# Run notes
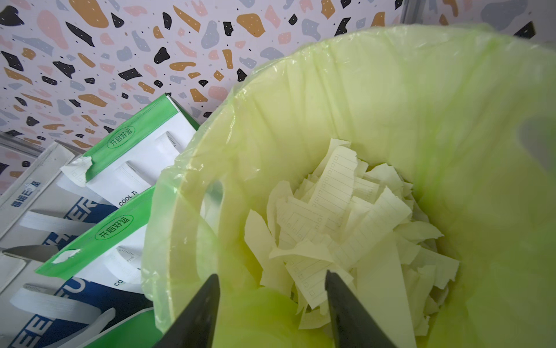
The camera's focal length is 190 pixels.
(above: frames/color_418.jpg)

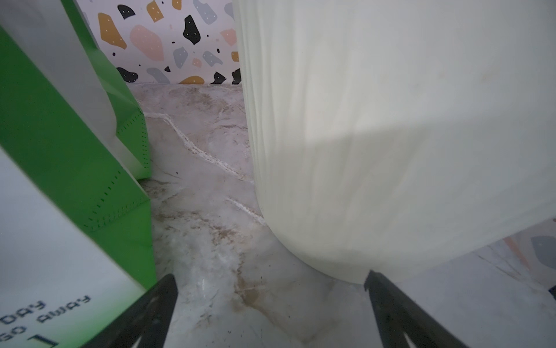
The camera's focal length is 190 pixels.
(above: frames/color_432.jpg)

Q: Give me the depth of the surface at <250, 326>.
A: Close to 5.8 inches.
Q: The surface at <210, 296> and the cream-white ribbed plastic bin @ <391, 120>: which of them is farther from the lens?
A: The surface at <210, 296>, by depth.
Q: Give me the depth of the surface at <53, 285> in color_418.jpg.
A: I'd estimate 12.0 inches.
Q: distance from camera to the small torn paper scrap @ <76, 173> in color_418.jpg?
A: Roughly 11.5 inches from the viewpoint.
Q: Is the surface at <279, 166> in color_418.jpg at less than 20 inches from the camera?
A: yep
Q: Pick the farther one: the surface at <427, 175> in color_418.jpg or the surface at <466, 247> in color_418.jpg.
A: That would be the surface at <427, 175> in color_418.jpg.
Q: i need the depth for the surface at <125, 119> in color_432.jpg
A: Around 8.2 inches.
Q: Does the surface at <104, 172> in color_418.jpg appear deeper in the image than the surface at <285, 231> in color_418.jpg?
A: yep
